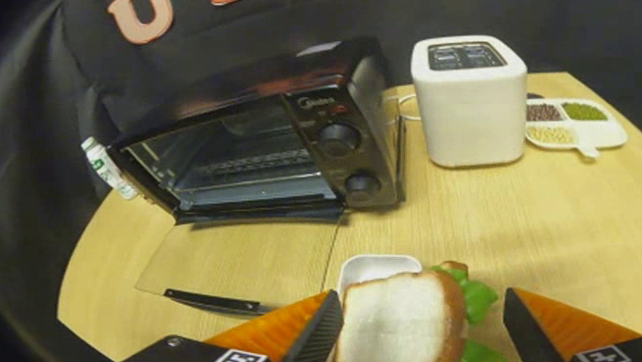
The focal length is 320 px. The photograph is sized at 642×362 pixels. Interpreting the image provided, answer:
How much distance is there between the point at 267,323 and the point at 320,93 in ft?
0.620

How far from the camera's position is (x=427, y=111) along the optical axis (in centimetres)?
31.2

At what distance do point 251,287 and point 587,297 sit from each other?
33.9cm

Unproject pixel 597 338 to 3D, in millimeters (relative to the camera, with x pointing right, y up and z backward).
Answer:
(85, -62, -63)

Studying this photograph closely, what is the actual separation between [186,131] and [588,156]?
577mm

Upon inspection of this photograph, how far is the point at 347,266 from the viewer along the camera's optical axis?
26.7 cm

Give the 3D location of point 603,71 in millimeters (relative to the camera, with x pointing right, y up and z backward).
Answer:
(646, 325, -503)

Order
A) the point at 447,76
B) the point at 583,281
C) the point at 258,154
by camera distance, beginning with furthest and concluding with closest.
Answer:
1. the point at 258,154
2. the point at 447,76
3. the point at 583,281

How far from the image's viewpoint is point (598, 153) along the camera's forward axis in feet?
0.896

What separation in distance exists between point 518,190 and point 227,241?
36.9 centimetres

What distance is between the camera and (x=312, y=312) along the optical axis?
5.08 inches

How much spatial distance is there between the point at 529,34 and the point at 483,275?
0.636 meters

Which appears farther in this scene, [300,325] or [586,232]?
[586,232]

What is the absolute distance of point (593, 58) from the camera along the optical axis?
0.495 m

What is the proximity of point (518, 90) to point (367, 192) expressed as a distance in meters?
0.193

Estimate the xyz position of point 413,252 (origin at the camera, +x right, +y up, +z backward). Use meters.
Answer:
(0.087, -0.080, -0.295)

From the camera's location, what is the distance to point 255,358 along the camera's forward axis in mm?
85

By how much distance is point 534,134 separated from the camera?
1.101ft

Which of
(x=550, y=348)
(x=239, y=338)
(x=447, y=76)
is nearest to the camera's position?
(x=550, y=348)

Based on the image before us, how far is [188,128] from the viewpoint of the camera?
0.301 meters

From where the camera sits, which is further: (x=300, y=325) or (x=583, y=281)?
(x=583, y=281)

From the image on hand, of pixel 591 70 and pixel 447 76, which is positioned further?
pixel 591 70

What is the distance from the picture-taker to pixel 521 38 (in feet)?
1.790
